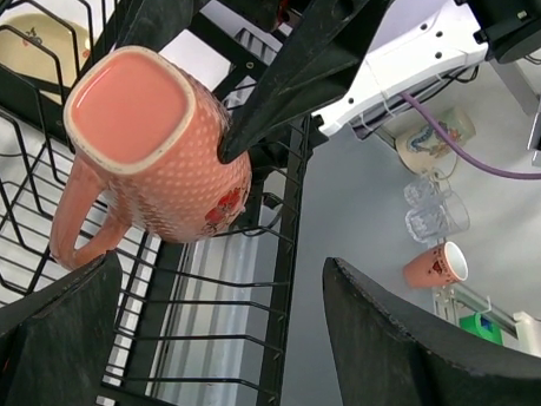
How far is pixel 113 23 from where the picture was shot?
0.333m

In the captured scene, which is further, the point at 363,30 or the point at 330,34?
the point at 363,30

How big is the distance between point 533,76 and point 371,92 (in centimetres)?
43.3

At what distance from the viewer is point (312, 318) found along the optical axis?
635mm

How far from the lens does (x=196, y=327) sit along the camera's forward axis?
1.651ft

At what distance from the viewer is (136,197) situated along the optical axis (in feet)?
0.603

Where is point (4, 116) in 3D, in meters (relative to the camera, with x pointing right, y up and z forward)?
(-0.260, 0.085, 0.432)

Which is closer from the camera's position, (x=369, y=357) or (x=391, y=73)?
(x=369, y=357)

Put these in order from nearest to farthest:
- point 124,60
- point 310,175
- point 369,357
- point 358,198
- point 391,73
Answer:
1. point 369,357
2. point 124,60
3. point 391,73
4. point 310,175
5. point 358,198

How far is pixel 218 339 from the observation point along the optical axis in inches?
20.27

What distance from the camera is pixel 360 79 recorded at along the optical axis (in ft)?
1.743

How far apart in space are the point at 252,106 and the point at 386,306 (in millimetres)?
114

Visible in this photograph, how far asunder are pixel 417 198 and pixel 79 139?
87.1 cm

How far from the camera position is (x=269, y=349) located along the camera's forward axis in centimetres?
25.6

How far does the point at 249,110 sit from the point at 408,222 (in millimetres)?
784

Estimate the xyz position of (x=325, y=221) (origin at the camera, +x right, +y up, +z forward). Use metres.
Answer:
(0.087, -0.029, 0.745)

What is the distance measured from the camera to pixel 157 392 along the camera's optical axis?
1.455ft

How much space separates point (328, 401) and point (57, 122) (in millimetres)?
463

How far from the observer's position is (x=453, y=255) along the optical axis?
792 millimetres

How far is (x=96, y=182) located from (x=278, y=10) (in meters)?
0.126

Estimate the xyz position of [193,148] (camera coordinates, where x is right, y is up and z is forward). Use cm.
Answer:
(-3.1, 2.2, 18.3)

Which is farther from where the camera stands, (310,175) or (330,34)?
(310,175)

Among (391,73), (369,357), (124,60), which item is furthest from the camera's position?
(391,73)
